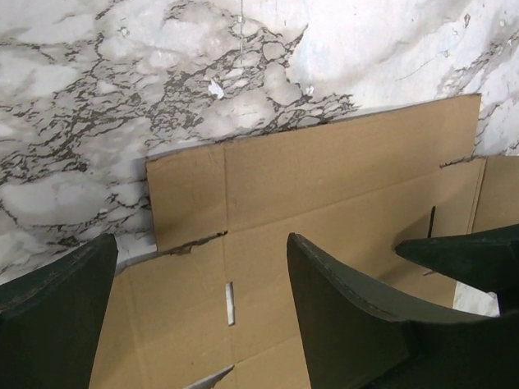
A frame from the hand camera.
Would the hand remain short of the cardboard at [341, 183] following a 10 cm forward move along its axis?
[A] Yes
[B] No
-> [B] No
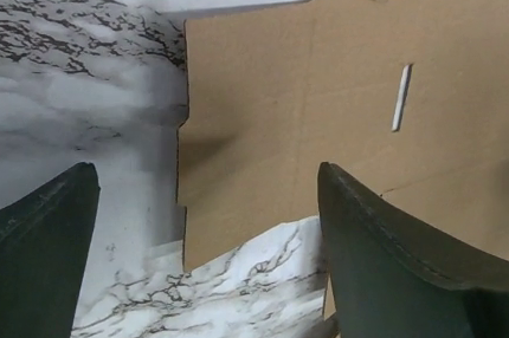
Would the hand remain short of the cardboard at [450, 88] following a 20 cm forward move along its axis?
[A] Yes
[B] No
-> [B] No
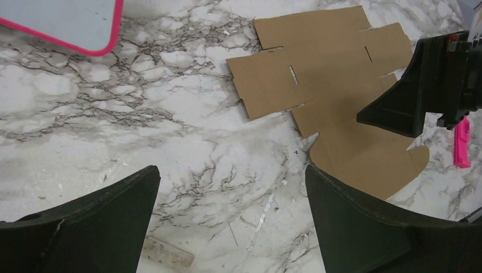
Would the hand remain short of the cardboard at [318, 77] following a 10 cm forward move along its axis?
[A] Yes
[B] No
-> [A] Yes
